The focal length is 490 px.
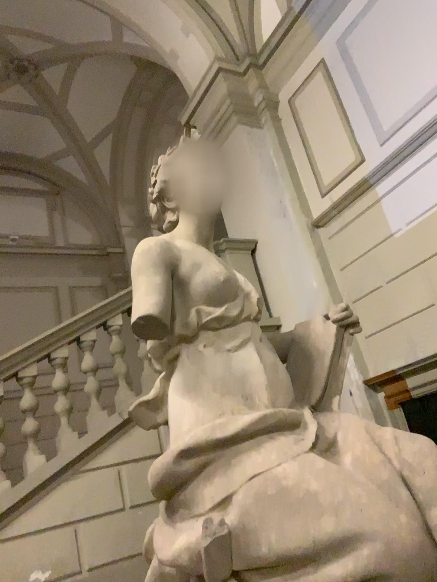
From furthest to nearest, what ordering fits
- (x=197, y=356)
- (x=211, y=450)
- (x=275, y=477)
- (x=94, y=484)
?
(x=94, y=484)
(x=197, y=356)
(x=211, y=450)
(x=275, y=477)

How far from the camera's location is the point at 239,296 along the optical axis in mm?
2313

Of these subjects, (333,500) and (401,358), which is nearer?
(333,500)

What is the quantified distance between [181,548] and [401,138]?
139 inches

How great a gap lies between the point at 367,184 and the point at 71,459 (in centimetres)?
328

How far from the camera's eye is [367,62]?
432cm

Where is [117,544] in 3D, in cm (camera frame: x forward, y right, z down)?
(322, -66, 166)

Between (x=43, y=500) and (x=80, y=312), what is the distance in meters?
1.38

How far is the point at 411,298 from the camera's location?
394cm

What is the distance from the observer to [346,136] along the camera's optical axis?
4547 millimetres

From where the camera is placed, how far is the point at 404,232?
4.01 meters

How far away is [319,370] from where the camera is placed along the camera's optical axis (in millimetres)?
2451

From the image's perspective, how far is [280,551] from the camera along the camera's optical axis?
1.62 meters

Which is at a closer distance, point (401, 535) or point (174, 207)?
point (401, 535)

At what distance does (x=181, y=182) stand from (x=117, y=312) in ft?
6.12

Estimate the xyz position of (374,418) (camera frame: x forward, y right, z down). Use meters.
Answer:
(4.21, 1.33, 1.09)

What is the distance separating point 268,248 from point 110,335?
183 cm

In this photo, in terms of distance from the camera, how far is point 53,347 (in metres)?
3.66

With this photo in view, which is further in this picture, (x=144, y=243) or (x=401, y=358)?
(x=401, y=358)

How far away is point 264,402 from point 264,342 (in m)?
0.34

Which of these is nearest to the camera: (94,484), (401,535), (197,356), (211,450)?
(401,535)

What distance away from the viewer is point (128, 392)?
12.5ft

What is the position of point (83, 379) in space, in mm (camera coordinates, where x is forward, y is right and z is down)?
(3727, -1029, 670)
